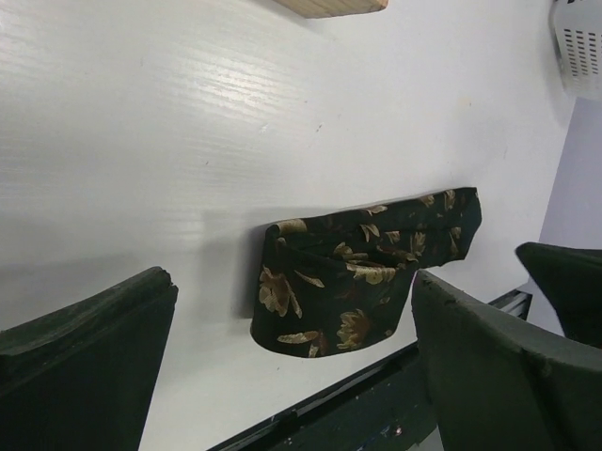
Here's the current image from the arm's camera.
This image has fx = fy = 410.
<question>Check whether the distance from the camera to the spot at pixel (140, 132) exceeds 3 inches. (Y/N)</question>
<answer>Y</answer>
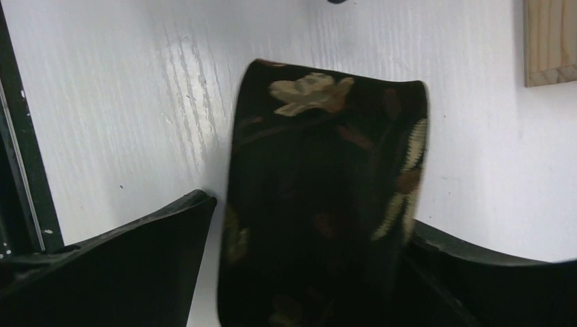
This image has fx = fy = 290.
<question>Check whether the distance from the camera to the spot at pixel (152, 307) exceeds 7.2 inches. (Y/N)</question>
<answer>N</answer>
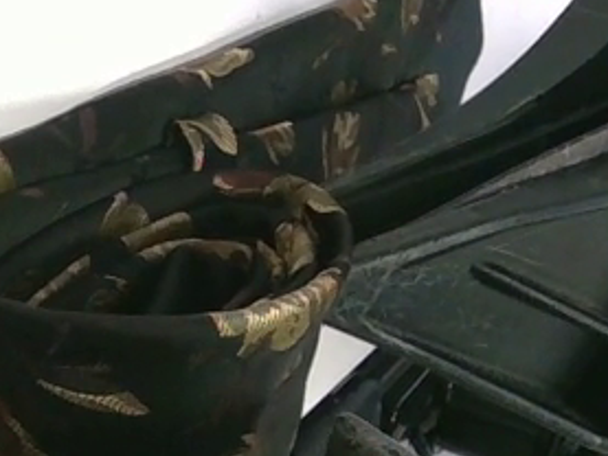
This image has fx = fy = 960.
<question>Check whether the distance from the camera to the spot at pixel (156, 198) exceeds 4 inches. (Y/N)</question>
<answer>Y</answer>
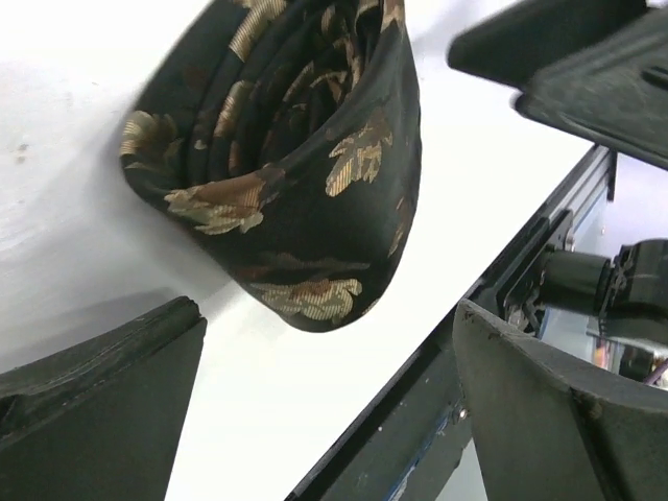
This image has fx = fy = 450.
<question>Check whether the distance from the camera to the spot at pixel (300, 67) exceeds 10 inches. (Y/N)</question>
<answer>N</answer>
